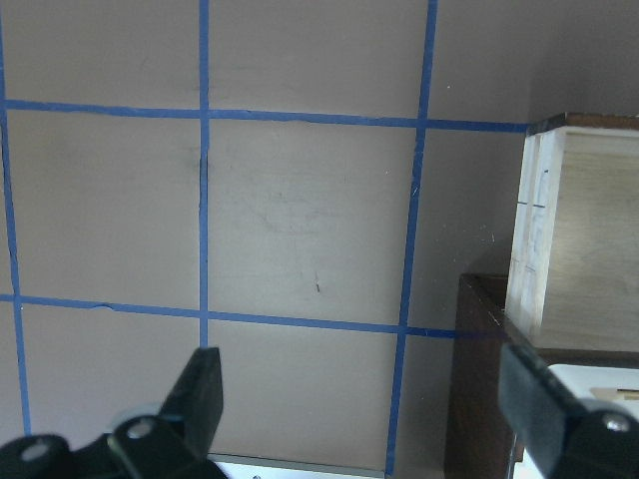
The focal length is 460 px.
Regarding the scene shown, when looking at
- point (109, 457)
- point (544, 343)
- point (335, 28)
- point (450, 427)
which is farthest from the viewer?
point (450, 427)

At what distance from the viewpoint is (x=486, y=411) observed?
0.414 metres

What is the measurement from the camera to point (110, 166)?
0.545 meters

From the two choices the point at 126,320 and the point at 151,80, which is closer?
the point at 151,80

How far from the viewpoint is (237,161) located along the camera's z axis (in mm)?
532

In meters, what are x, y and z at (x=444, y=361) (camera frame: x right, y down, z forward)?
(0.143, 0.146, 0.546)

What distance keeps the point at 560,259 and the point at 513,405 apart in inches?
11.98

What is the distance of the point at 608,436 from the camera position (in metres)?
0.094

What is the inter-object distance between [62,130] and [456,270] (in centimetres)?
49.0

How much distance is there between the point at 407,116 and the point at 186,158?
257mm

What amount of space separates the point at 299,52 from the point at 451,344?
1.236 feet

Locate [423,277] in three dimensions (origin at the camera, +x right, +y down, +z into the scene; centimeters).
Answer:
(11.5, 4.5, 53.3)

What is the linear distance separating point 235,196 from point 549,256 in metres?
0.336

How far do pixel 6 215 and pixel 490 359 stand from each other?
1.891ft

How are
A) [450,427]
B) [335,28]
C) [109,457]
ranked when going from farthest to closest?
1. [450,427]
2. [335,28]
3. [109,457]

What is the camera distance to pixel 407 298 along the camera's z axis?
0.538m

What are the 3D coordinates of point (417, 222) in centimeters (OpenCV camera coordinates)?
(10.7, -1.9, 52.4)

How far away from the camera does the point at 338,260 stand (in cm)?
53.8

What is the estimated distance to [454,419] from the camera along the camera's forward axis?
524mm

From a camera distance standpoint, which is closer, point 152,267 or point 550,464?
point 550,464

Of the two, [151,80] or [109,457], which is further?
[151,80]

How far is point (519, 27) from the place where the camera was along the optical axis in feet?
1.597

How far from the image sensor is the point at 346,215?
20.87 inches
